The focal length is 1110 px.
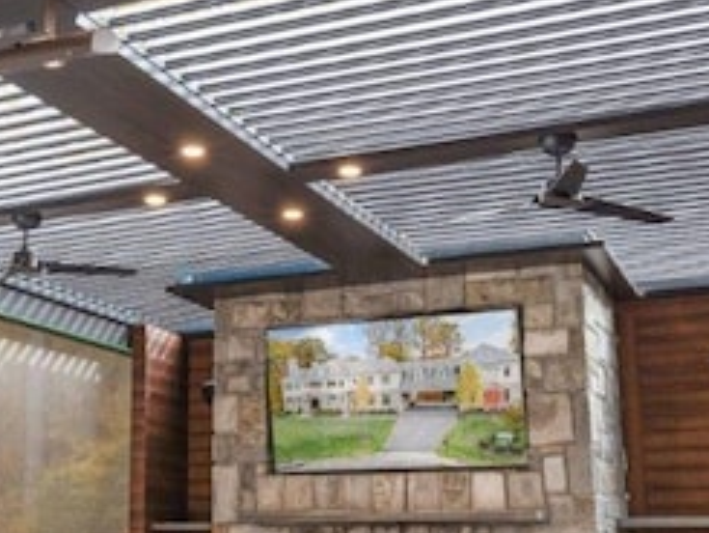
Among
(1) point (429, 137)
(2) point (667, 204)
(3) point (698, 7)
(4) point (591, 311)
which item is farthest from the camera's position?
(4) point (591, 311)

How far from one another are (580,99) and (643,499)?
150 inches

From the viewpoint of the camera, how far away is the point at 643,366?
7456 mm

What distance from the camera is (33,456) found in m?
6.97

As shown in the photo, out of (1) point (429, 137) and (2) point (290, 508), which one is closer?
(1) point (429, 137)

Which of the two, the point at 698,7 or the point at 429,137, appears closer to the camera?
the point at 698,7

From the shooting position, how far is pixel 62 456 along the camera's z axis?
7.29 meters

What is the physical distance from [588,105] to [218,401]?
3.47 meters

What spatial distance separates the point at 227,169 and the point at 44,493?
337cm

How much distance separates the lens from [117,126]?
413cm

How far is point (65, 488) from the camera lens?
286 inches

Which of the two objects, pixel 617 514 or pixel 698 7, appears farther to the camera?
pixel 617 514

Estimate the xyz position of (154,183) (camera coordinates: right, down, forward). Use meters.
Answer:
(-0.91, -0.37, 5.02)

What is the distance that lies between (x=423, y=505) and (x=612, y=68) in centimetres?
323

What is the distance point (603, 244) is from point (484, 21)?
9.81ft

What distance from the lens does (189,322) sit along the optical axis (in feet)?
27.0

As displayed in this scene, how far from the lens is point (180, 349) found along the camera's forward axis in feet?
28.1

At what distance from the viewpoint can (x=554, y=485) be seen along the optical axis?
20.4 feet

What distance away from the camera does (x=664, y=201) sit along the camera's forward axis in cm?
556

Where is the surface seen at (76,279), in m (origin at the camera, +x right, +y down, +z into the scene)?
(-1.75, 0.08, 6.85)

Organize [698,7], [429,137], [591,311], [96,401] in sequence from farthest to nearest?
[96,401], [591,311], [429,137], [698,7]

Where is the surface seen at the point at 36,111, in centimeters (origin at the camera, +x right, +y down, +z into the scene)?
(-122, -59, 417)

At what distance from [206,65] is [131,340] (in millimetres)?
4625
